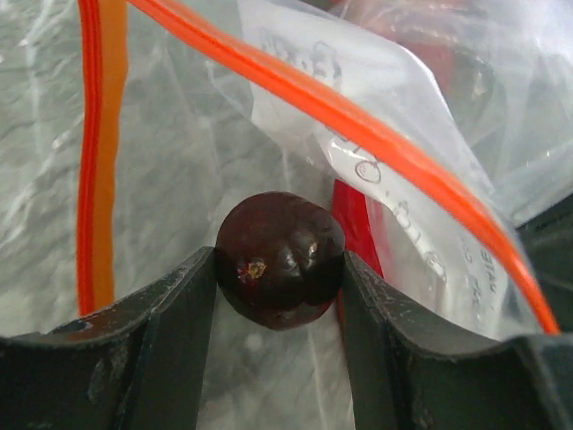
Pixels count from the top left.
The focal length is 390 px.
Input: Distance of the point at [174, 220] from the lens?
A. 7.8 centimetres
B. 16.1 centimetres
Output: B. 16.1 centimetres
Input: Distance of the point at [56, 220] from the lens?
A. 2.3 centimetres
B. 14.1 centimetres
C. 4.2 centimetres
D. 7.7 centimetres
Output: B. 14.1 centimetres
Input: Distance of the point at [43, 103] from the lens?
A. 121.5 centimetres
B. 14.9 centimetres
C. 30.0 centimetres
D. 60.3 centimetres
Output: B. 14.9 centimetres
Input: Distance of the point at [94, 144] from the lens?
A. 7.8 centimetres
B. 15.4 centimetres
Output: B. 15.4 centimetres
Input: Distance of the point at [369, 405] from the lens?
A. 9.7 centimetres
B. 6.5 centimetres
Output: A. 9.7 centimetres
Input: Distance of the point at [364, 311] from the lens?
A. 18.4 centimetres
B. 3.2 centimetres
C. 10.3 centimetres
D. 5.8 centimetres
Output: C. 10.3 centimetres
